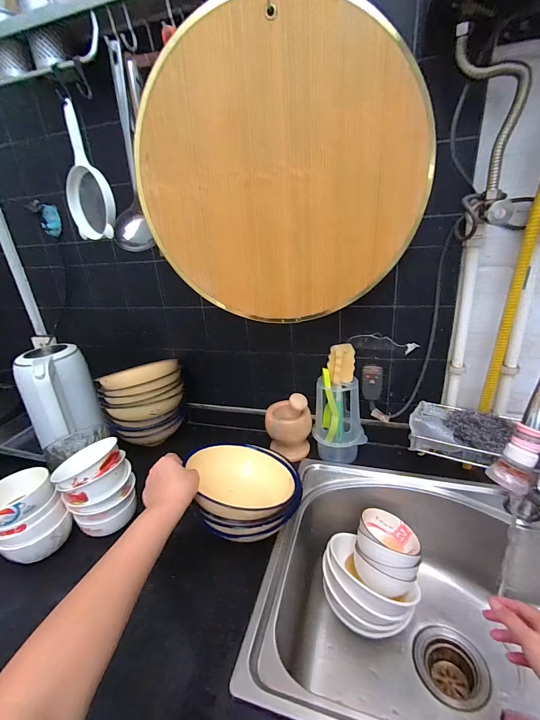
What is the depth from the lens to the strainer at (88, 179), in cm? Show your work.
Edge pixels: (63, 99), (103, 239)
Physical size across the line of sight ≈ 26.4 cm
Size in pixels = √((103 - 63)² + (239 - 99)²) = 146 px
Focal length ≈ 330 px
Distance = focal length · physical size / size in pixels = 330 · 26.4 / 146 = 59.7 cm
